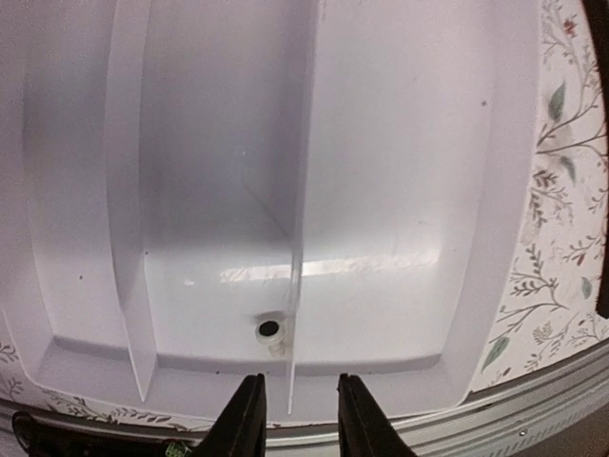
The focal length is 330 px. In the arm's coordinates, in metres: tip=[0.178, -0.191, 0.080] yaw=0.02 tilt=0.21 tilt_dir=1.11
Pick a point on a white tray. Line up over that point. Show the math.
White tray: pixel (221, 164)
Spot straight below the gripper: (289, 288)
Offset right in the picture ≈ -0.031 m
Offset up in the picture ≈ 0.064 m
Picture right, in the arm's axes = (cos(yaw), sin(yaw)) = (cos(0.02), sin(0.02)) = (1.000, 0.020)
Picture up, in the arm's axes = (-sin(yaw), cos(yaw)) = (-0.020, 1.000)
Move = offset right * picture right + offset up * picture up = -0.031 * (1.000, 0.020) + 0.064 * (-0.020, 1.000) = (-0.032, 0.063) m
Goal = tip + move = (0.178, -0.191) + (-0.032, 0.063) = (0.146, -0.128) m
Distance to move = sqrt((-0.032)^2 + 0.063^2) = 0.071 m
Lined up before the move (within 0.02 m)? 0.071 >= 0.02, so no
